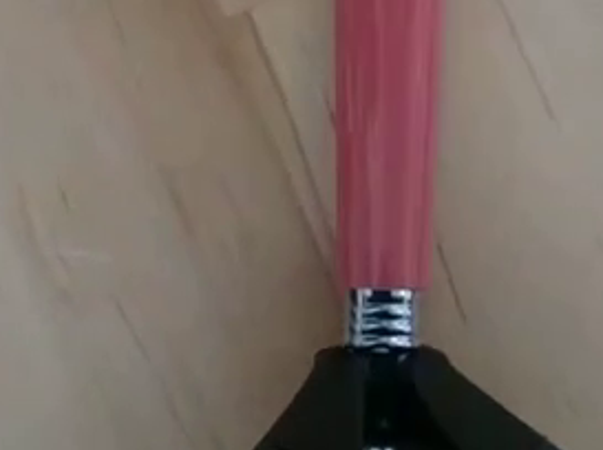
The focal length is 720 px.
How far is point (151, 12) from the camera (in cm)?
11.4
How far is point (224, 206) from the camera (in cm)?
11.1
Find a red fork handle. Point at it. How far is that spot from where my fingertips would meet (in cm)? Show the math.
Where the fingertips would meet: at (390, 377), depth ≈ 10.9 cm
Red fork handle: at (387, 248), depth ≈ 10.2 cm
Forward = object depth - fingertip depth = 10.2 - 10.9 = -0.7 cm
Right of the fingertips ≈ -0.1 cm
Down from the fingertips ≈ -2.0 cm
Straight-line distance = sqrt(forward^2 + right^2 + down^2) = sqrt((-0.7)^2 + (-0.1)^2 + (-2.0)^2) = 2.1 cm
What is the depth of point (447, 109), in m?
0.111
